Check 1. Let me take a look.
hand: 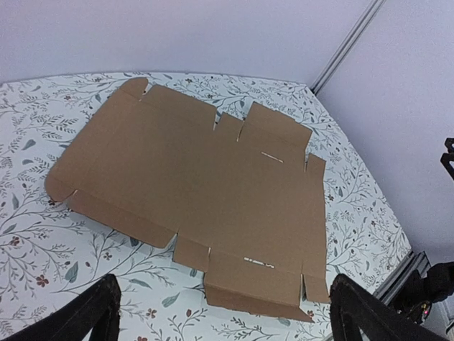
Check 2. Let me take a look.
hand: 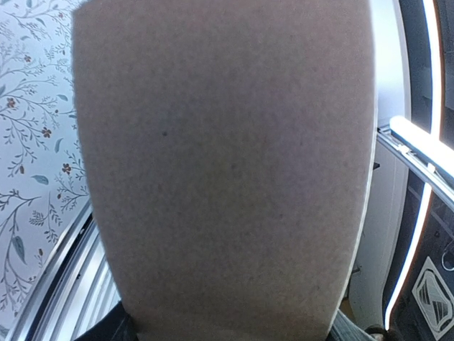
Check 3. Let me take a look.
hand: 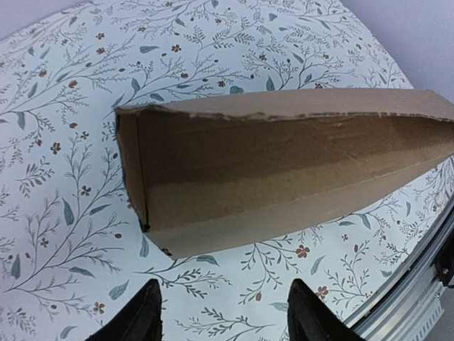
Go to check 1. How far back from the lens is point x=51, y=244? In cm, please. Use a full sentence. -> The scene depth at point x=51, y=244 is 28.6 cm.
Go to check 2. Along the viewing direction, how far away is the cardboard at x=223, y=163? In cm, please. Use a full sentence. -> Looking through the camera, the cardboard at x=223, y=163 is about 4.7 cm away.
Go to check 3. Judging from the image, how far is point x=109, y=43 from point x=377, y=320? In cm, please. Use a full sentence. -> The distance separating point x=109, y=43 and point x=377, y=320 is roughly 60.8 cm.
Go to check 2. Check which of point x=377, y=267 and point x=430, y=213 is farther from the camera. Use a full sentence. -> From the camera's viewpoint, the farther of point x=377, y=267 and point x=430, y=213 is point x=377, y=267.
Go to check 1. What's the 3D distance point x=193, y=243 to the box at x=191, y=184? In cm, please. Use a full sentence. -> Point x=193, y=243 and the box at x=191, y=184 sit about 11.1 cm from each other.
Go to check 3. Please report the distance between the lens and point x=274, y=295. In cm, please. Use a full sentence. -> The camera sees point x=274, y=295 at a depth of 26.4 cm.
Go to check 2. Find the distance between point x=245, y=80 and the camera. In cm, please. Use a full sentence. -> From the look of it, point x=245, y=80 is 4.2 cm from the camera.
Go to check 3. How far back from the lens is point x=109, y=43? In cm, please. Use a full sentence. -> Looking through the camera, point x=109, y=43 is about 33.8 cm away.
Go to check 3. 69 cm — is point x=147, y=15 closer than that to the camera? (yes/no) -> yes
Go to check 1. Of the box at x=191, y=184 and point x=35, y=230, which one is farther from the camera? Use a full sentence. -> Seen from the camera, of point x=35, y=230 and the box at x=191, y=184 the further one is the box at x=191, y=184.
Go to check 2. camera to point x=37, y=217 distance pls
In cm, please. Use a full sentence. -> The estimated depth of point x=37, y=217 from the camera is 24.1 cm.
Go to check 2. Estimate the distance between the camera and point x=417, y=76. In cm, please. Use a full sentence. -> The camera is separated from point x=417, y=76 by 194.0 cm.
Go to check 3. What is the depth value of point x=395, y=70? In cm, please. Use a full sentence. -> Relative to the camera, point x=395, y=70 sits at a depth of 45.2 cm.
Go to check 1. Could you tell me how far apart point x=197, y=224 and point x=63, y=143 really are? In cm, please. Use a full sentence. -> Measured point to point, point x=197, y=224 and point x=63, y=143 are 28.7 cm apart.
